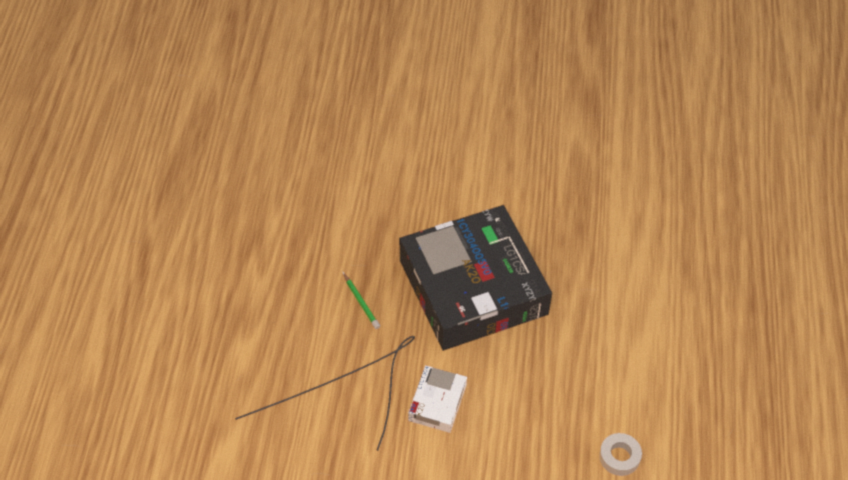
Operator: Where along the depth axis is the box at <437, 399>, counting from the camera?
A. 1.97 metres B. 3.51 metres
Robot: A. 1.97 metres
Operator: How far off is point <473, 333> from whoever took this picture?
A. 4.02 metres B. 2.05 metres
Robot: B. 2.05 metres
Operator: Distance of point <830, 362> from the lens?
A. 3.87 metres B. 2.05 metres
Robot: B. 2.05 metres
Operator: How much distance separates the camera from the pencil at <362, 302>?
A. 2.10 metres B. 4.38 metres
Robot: A. 2.10 metres
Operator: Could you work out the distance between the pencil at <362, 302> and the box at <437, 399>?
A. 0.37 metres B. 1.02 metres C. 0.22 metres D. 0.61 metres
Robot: C. 0.22 metres
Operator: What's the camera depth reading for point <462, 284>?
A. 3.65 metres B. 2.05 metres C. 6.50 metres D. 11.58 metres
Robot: B. 2.05 metres
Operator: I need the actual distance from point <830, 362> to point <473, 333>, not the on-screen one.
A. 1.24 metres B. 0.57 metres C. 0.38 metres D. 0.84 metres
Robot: B. 0.57 metres
